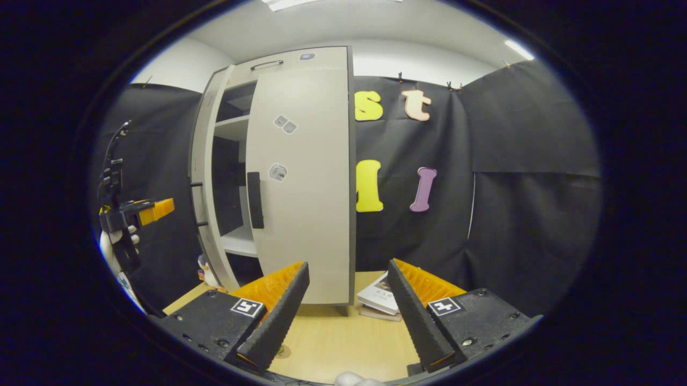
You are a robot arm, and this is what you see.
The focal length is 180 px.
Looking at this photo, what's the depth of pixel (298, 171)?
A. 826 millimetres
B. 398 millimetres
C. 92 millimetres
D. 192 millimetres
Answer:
B
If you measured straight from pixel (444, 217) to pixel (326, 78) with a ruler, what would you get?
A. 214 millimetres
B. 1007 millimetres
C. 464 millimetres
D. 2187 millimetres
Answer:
B
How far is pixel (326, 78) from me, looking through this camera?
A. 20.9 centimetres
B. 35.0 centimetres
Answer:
B
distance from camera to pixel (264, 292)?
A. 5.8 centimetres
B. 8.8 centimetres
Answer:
B
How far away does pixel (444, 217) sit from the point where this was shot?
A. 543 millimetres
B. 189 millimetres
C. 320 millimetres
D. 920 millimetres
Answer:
D
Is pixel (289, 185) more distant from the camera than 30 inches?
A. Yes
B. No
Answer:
B
